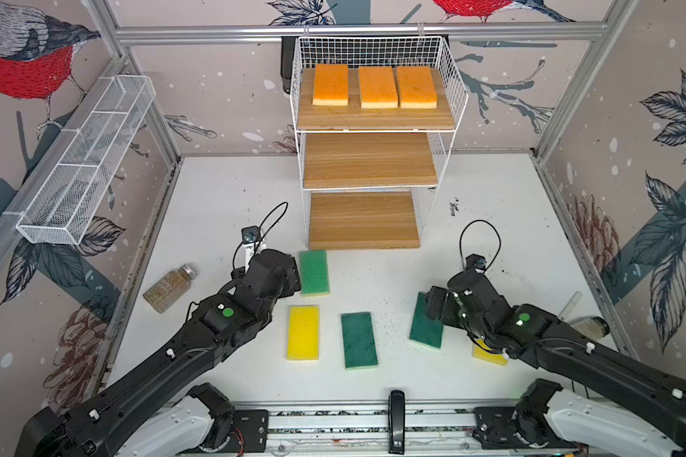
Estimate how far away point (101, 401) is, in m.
0.44
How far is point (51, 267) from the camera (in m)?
0.76
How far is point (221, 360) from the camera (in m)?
0.54
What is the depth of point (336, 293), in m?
0.93
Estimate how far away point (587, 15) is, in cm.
93.3
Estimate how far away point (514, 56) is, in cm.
103.3
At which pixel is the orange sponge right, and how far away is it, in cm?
(416, 89), 74.7 cm
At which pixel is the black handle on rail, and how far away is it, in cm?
(396, 401), 75.0 cm
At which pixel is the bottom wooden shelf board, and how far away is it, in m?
(338, 221), 1.060 m
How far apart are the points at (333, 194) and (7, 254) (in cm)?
72.3
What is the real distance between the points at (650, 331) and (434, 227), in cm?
51.0
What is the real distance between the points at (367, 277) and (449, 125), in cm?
44.1
